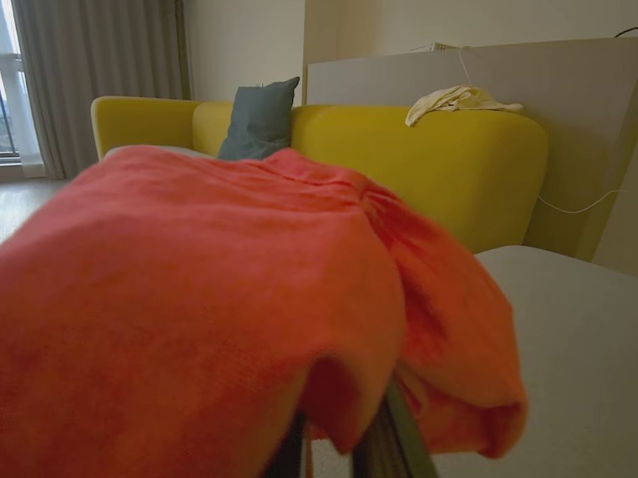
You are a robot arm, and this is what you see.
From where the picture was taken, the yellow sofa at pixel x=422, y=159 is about 98.7 cm away.
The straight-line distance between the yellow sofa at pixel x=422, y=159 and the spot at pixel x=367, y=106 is 35.9 cm.
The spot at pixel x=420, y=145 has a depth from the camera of 99.2 cm.
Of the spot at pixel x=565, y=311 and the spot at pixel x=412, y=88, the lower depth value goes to the spot at pixel x=565, y=311.
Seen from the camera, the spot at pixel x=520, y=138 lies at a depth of 87.1 cm.
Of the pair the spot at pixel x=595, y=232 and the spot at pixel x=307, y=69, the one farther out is the spot at pixel x=307, y=69.
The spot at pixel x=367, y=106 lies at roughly 122.0 cm from the camera.
